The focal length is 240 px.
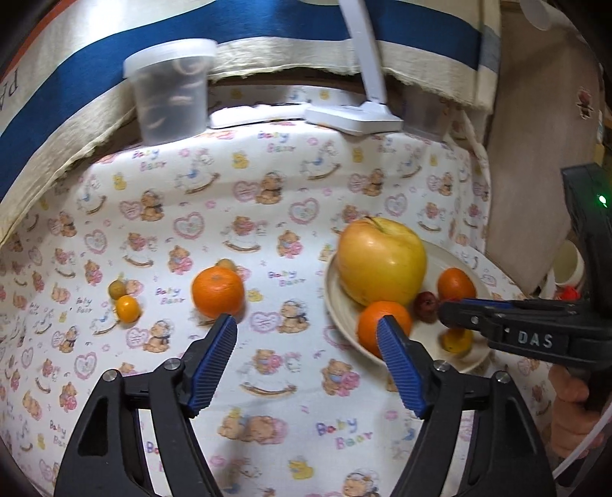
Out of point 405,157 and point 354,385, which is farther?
point 405,157

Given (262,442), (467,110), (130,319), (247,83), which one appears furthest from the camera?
(467,110)

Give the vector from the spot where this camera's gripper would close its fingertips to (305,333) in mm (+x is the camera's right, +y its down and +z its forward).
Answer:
(1, 36, 72)

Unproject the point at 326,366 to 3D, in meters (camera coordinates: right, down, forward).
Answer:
(0.018, 0.091, 0.178)

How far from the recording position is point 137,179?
0.185 m

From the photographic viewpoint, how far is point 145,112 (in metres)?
0.165

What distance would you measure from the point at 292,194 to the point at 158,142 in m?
0.161

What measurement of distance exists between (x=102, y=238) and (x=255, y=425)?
0.262 meters

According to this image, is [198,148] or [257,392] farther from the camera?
[198,148]

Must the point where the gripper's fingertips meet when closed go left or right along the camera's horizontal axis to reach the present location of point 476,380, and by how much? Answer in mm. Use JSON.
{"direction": "right", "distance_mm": 63}

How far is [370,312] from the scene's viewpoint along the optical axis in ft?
0.566

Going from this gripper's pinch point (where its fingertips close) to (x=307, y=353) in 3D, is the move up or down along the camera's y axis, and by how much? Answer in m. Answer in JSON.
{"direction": "down", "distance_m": 0.048}

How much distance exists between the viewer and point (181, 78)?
6.09 inches

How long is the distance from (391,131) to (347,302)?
228 millimetres

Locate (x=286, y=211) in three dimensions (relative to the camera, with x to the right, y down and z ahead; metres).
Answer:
(-0.021, -0.050, 0.266)

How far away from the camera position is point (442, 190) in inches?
12.00

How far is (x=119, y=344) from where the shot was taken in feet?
0.545

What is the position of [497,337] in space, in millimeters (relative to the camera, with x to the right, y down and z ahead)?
(101, 43, 87)

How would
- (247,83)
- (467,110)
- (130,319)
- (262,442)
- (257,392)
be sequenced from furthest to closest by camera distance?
(467,110), (247,83), (130,319), (257,392), (262,442)

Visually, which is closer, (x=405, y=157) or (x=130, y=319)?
(x=130, y=319)

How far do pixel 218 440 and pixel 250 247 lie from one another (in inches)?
8.12

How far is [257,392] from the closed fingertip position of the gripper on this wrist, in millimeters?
83

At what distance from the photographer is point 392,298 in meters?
0.183

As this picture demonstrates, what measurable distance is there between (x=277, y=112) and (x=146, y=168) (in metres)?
0.164

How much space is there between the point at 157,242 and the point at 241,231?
10.2 cm

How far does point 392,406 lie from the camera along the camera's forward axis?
0.147 meters

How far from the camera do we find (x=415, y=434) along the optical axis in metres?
0.126
